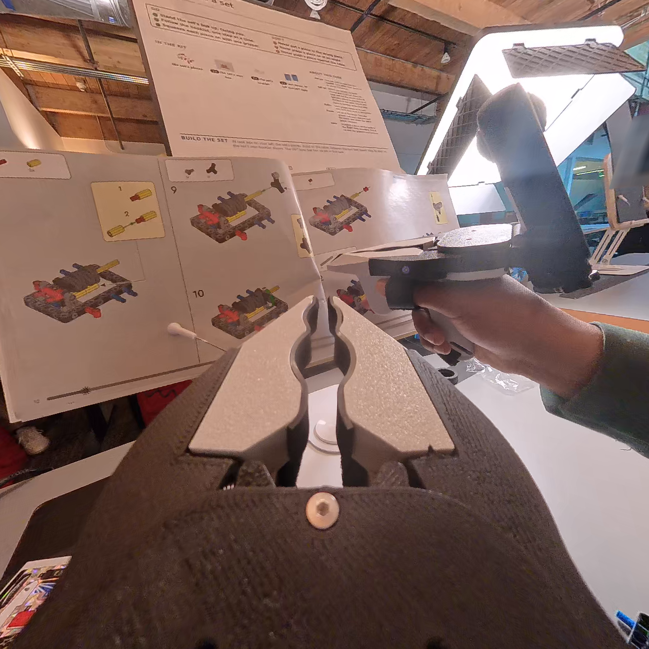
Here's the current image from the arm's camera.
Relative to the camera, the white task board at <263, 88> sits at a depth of 321 millimetres.
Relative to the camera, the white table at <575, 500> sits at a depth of 271 millimetres.
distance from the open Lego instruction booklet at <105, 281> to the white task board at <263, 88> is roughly 283 millimetres
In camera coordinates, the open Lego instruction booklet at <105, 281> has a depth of 223 millimetres.
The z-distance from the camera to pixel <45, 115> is 4432 millimetres.
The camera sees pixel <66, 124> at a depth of 4689 millimetres.
